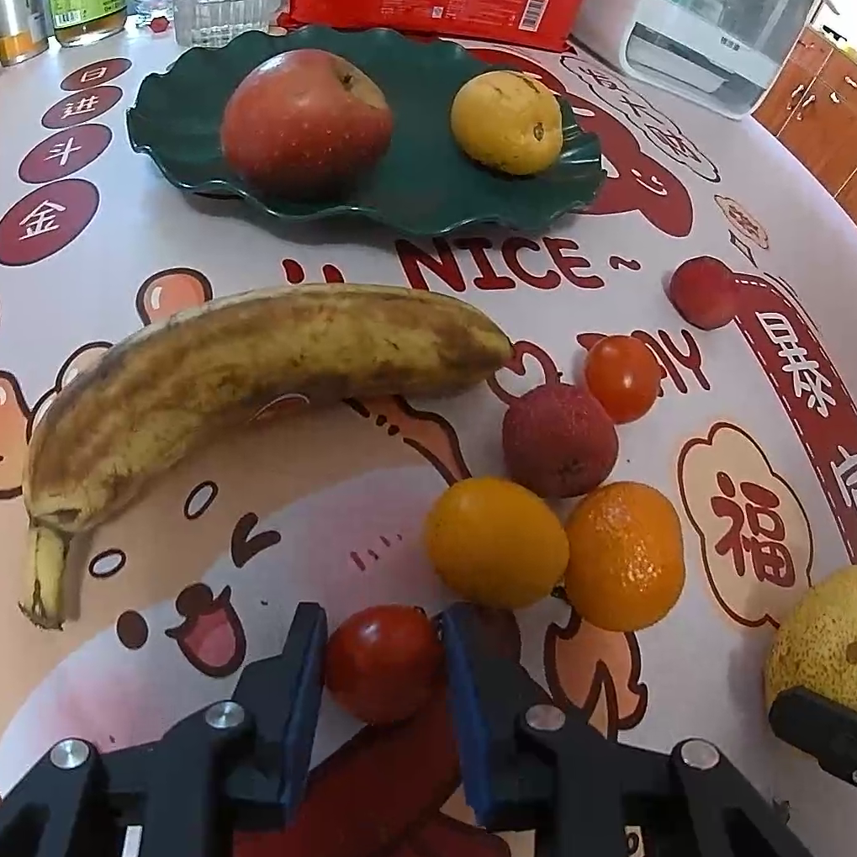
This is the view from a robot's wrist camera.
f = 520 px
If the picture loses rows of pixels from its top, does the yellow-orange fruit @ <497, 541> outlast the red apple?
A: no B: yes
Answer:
B
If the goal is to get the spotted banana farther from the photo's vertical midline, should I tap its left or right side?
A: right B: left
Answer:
A
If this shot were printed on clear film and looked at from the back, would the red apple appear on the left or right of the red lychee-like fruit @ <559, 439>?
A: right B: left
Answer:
A
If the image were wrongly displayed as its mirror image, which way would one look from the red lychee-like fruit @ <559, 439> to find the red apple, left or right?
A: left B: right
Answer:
B
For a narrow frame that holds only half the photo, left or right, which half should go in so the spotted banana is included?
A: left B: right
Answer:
A
